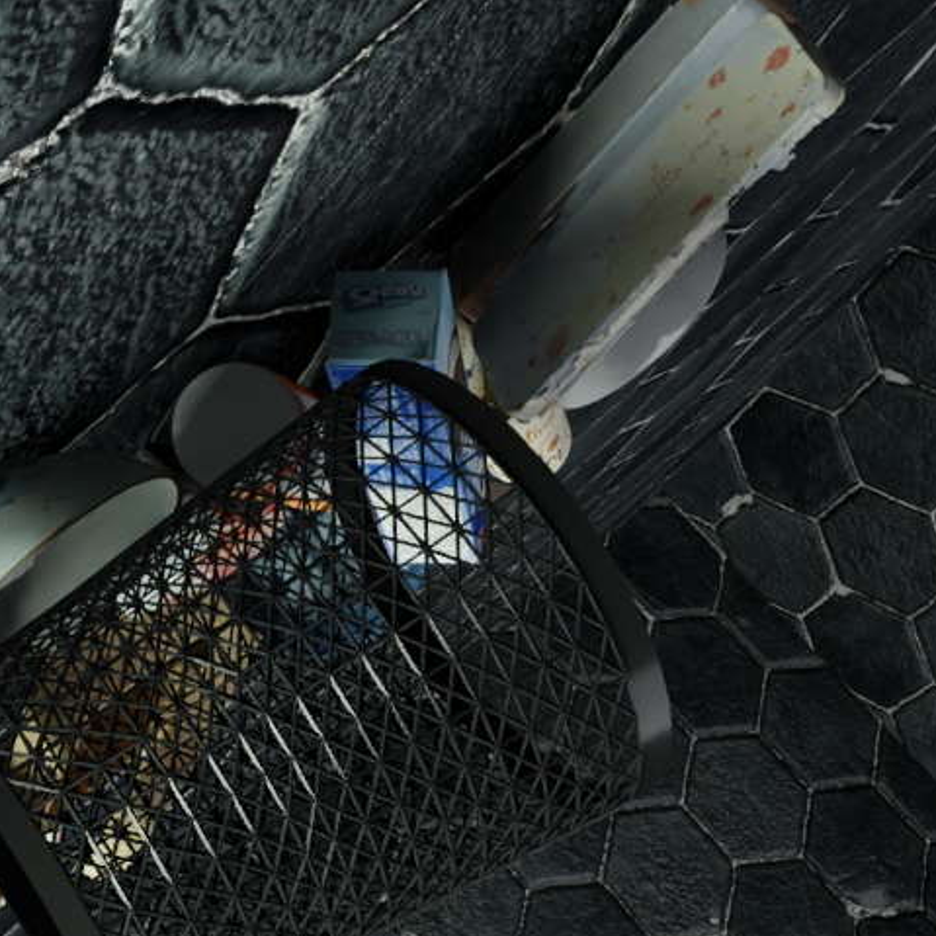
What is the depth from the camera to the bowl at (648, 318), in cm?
97.0
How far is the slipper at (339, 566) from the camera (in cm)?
124.7
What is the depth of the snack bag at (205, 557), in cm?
103.4
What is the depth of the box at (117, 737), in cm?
121.4
